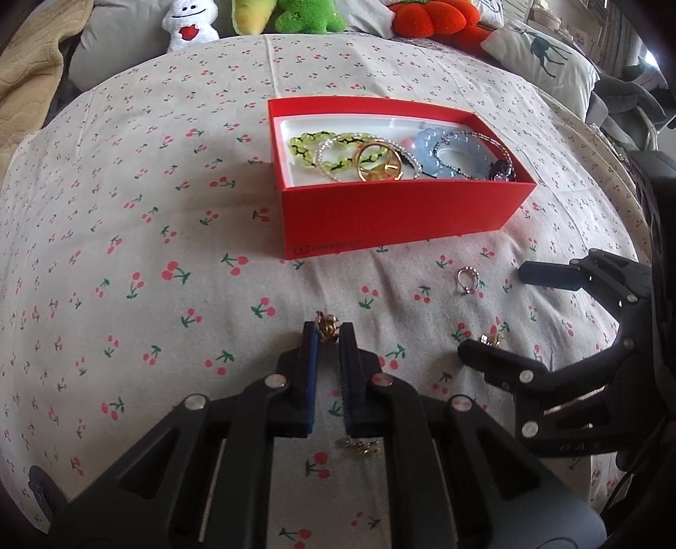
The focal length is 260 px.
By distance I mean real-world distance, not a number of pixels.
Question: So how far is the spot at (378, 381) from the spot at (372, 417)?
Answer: About 1.2 centimeters

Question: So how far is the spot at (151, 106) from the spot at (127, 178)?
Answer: About 14.2 centimeters

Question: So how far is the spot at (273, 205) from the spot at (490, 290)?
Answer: About 15.6 centimeters

